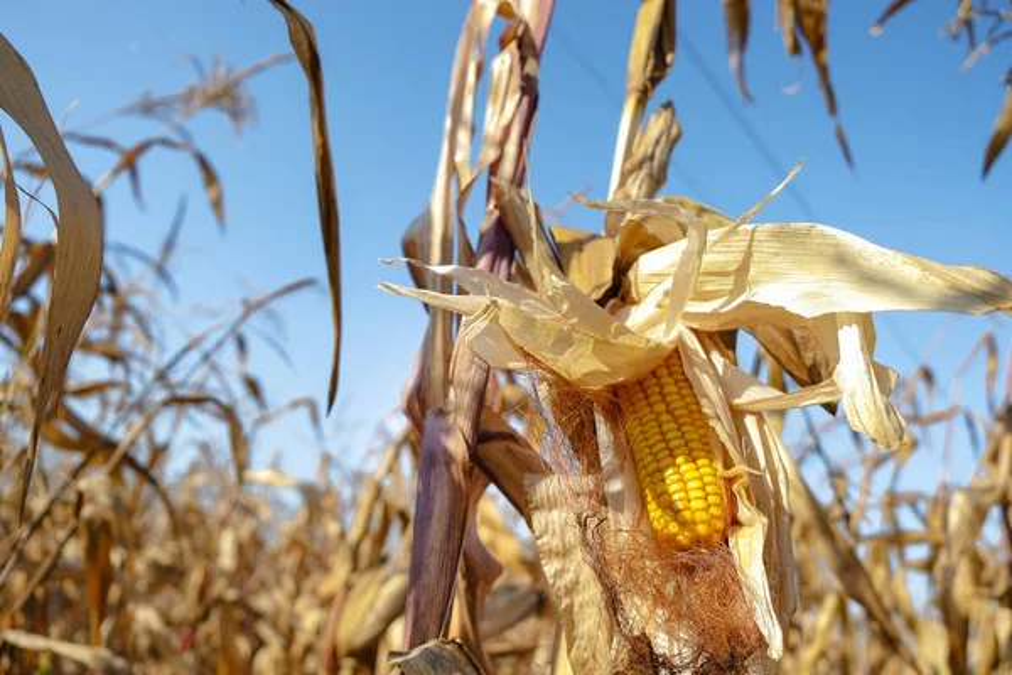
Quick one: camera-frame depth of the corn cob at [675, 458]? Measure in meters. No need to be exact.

0.69 m

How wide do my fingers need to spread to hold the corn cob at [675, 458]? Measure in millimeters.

45 mm

